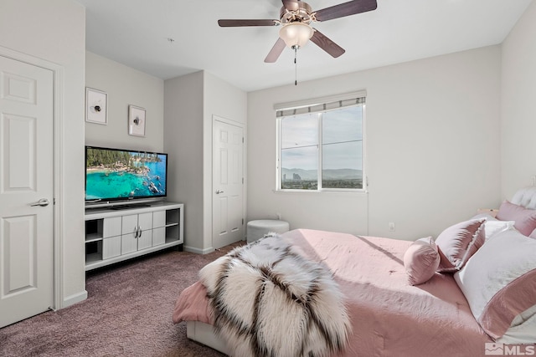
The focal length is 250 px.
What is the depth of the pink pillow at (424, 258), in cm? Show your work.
Edge pixels: (421, 238), (421, 284)
Actual span ≈ 27.1 cm
Apparent span = 284 - 238 = 46 px
Depth = focal length · actual span / apparent span = 250 · 27.1 / 46 = 147.3 cm
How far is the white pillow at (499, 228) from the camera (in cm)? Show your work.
Edge pixels: (484, 230), (514, 228)
Actual span ≈ 20.4 cm
Apparent span = √((514 - 484)² + (230 - 228)²) = 30 px
Depth = focal length · actual span / apparent span = 250 · 20.4 / 30 = 170.0 cm
